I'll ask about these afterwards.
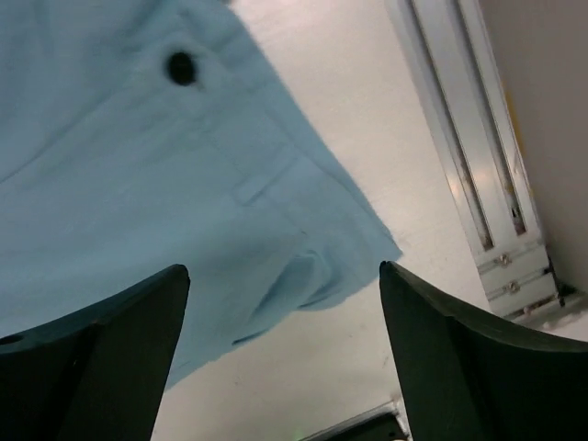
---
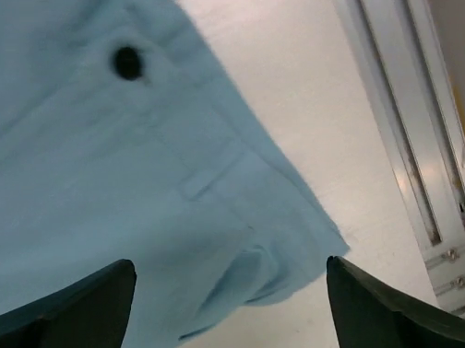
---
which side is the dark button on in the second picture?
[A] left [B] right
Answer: [A]
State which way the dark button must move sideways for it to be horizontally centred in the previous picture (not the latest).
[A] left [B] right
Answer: [B]
